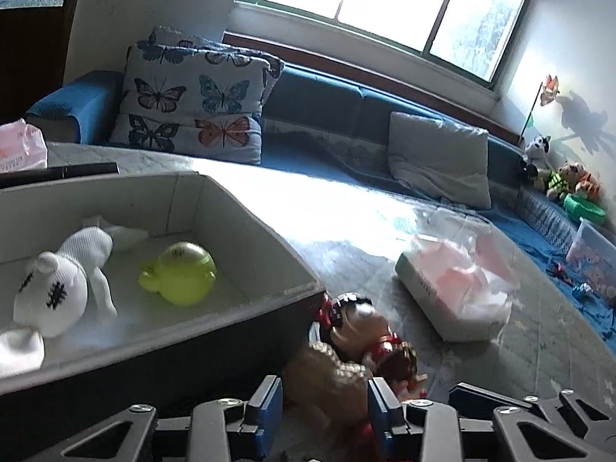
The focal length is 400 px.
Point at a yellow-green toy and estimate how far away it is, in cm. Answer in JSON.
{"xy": [180, 271], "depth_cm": 28.3}
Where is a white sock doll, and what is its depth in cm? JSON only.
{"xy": [54, 287], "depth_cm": 21.6}
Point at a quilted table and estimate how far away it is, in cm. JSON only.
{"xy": [511, 341], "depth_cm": 43.9}
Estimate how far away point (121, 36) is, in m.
1.435
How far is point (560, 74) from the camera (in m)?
2.113
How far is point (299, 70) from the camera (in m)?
1.773
